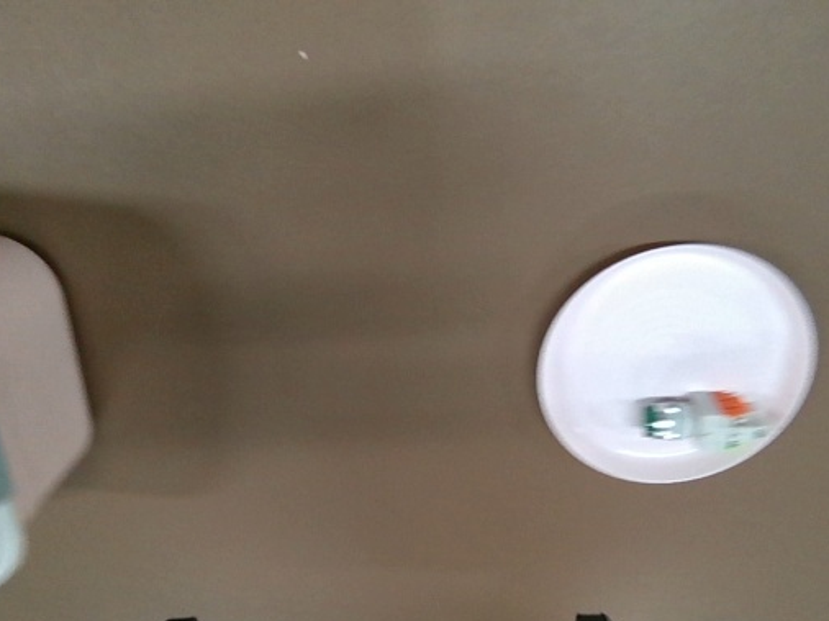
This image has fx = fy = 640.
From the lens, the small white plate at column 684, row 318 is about 44.2 cm away.
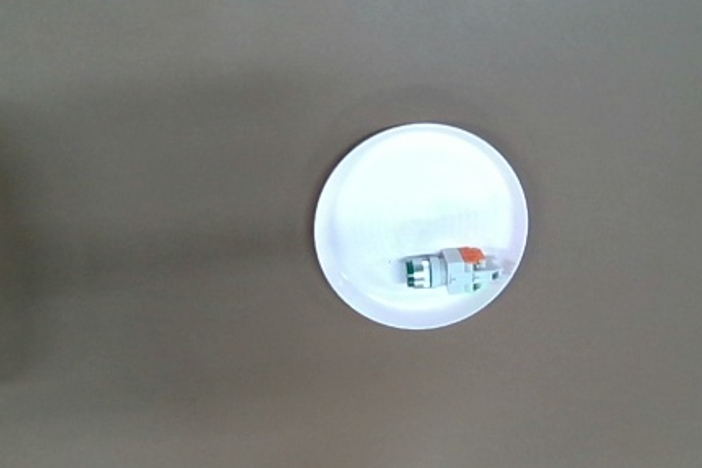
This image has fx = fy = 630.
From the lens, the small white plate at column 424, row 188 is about 54.5 cm away.
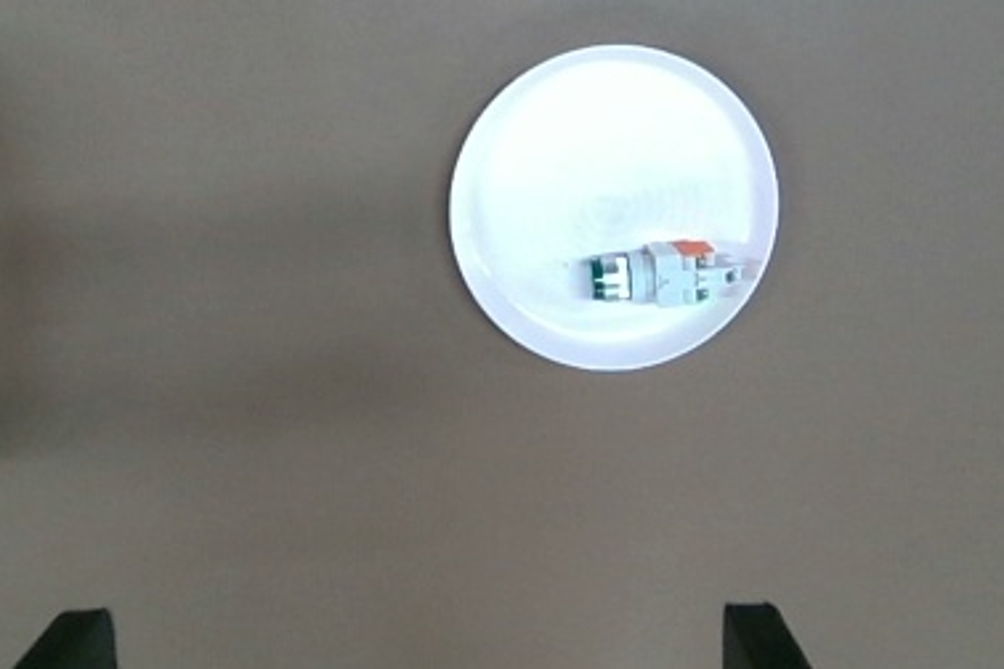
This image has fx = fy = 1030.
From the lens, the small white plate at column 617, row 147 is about 58.5 cm away.
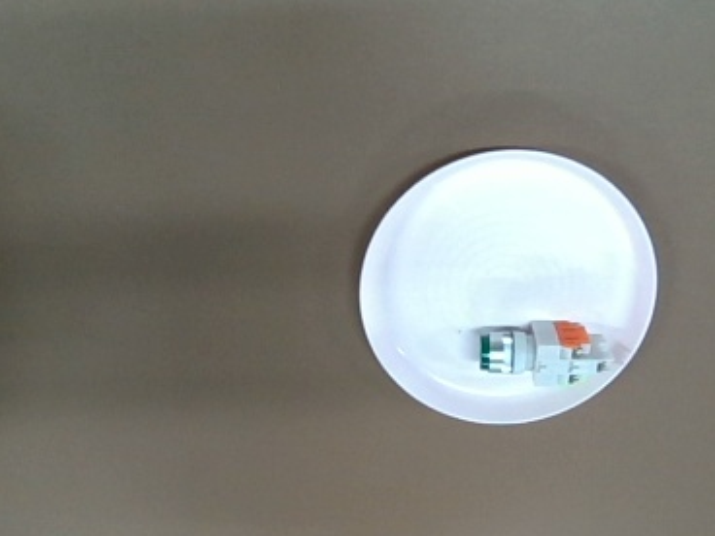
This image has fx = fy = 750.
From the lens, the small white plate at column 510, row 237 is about 46.9 cm away.
